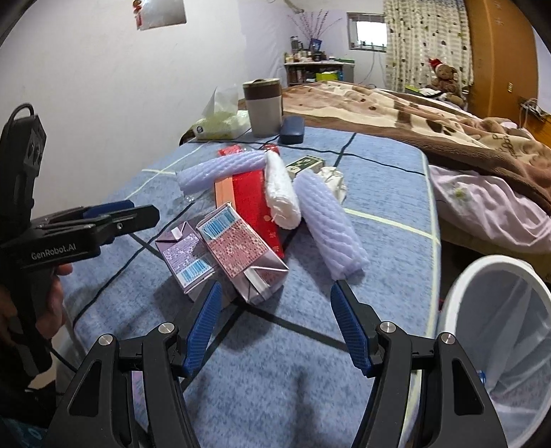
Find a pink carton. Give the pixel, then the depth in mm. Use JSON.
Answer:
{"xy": [243, 255], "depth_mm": 149}

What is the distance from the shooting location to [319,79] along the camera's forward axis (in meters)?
2.011

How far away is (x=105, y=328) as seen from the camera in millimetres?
159

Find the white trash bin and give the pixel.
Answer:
(504,335)

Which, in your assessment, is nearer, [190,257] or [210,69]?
[190,257]

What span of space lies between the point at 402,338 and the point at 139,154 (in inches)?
59.01

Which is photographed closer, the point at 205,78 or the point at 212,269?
the point at 212,269

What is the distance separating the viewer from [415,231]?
218 millimetres

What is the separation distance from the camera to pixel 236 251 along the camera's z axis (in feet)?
0.494

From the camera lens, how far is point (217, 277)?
156 millimetres

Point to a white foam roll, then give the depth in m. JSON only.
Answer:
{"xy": [280, 190], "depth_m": 0.198}

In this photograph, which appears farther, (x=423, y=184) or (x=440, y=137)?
(x=440, y=137)

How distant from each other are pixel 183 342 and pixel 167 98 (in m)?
1.571

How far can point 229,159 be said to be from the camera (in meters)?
0.249

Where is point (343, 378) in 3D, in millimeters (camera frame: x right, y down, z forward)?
(49, 110, 123)

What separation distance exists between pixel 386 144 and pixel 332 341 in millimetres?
411

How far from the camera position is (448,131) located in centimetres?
62.0

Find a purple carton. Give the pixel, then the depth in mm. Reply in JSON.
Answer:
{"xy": [185, 259], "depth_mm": 161}

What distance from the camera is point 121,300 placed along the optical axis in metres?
0.187

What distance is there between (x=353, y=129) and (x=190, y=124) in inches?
49.95

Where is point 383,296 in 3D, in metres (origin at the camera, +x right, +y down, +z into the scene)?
(0.095, 0.063, 0.169)
